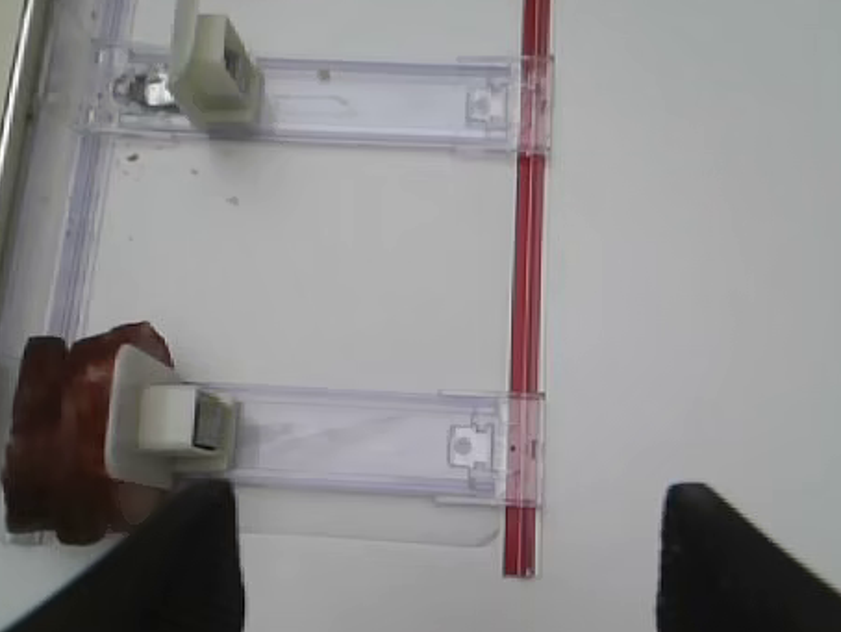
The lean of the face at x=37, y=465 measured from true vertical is 71 deg.
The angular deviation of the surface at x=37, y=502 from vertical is 53 deg.
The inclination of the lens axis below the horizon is 75 deg.
